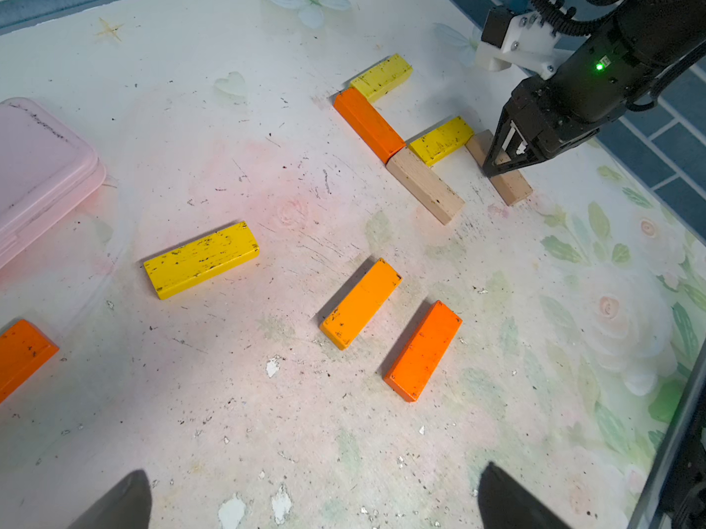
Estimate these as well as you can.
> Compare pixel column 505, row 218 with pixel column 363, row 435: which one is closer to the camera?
pixel column 363, row 435
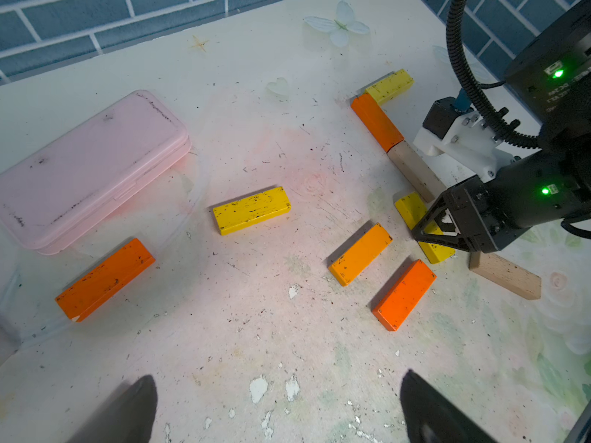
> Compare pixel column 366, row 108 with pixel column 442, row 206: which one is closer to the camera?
pixel column 442, row 206
